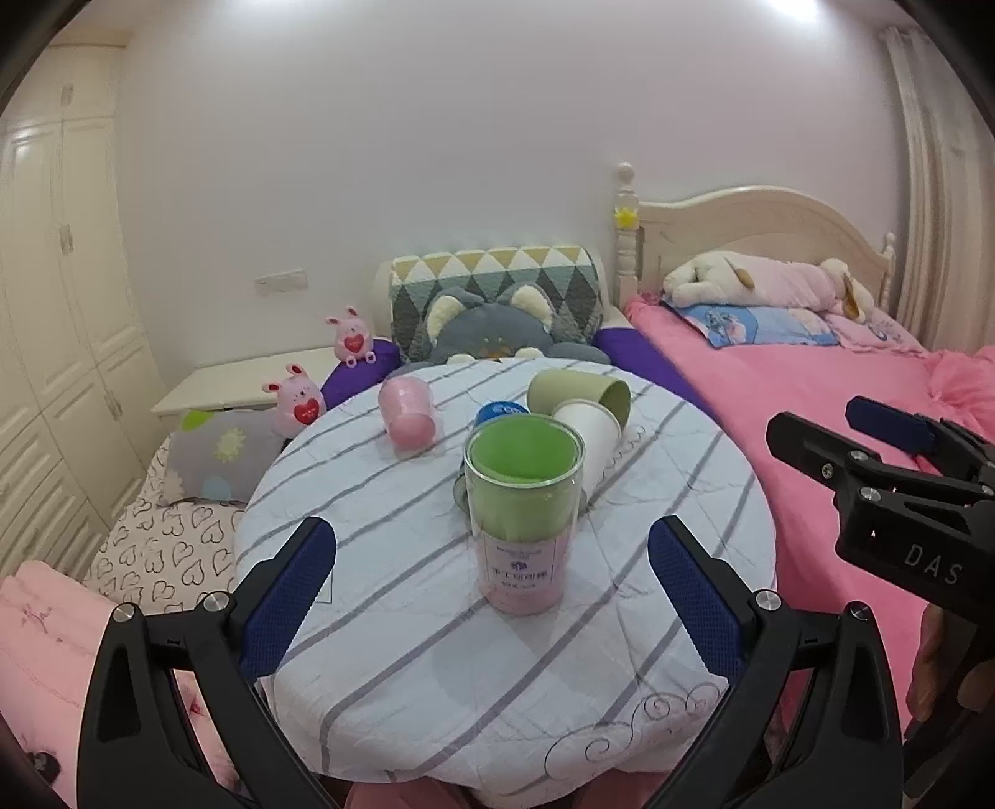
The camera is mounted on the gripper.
If a robot asked for the leftmost of the white paper cup at (592, 419) and the pink cup at (405, 408) picked the white paper cup at (592, 419), did it make a mistake?
Yes.
If a tool sweeps the pink cup at (405, 408) rightward in the camera image, does the pink cup at (405, 408) get closer to the white paper cup at (592, 419)?
Yes.
